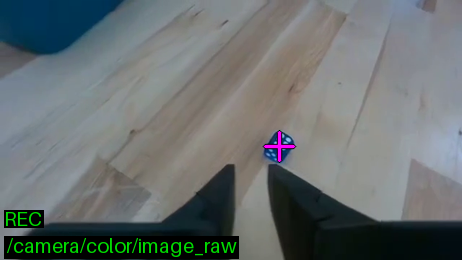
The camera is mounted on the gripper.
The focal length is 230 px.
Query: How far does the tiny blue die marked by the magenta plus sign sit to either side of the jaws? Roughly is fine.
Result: Right 2 cm.
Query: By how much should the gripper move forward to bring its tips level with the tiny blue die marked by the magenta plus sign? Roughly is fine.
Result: ~3 cm.
